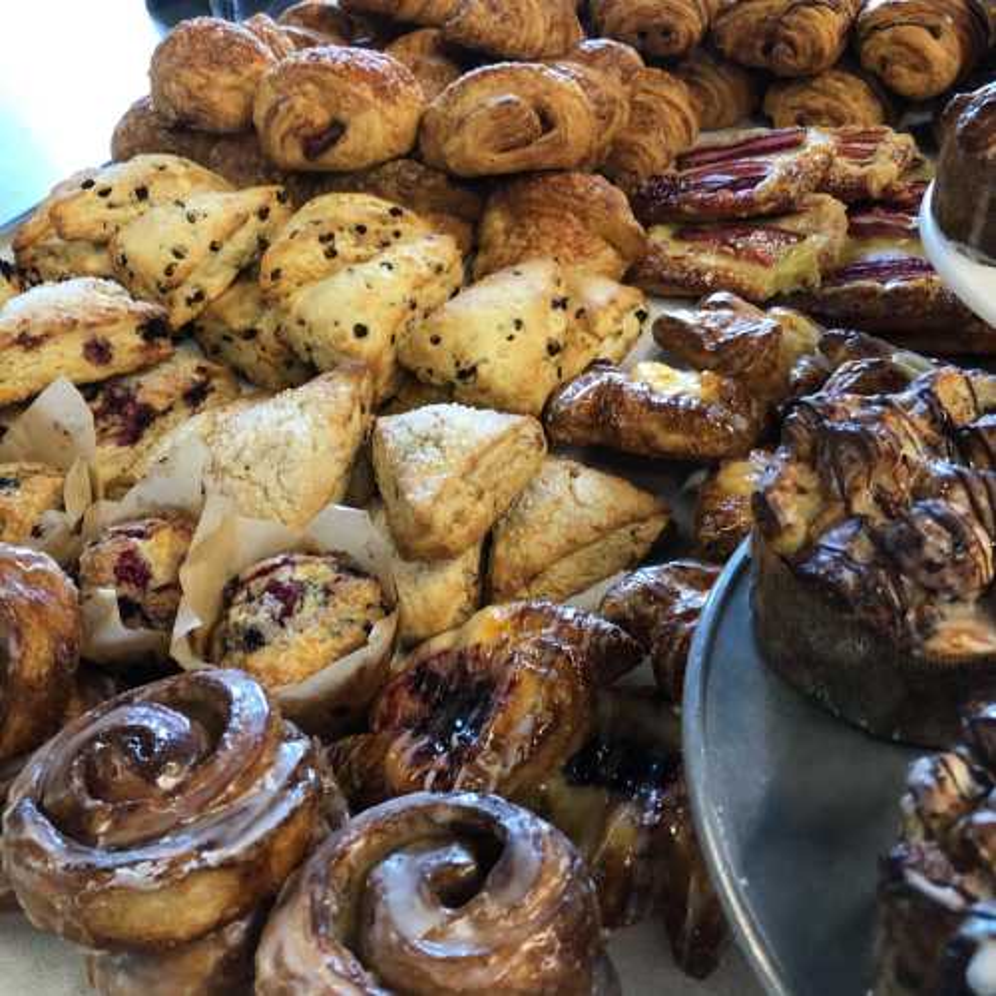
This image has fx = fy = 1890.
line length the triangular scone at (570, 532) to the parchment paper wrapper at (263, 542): 15 centimetres
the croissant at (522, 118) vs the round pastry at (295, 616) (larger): The croissant
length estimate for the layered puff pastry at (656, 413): 11 centimetres
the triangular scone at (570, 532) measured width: 9 centimetres
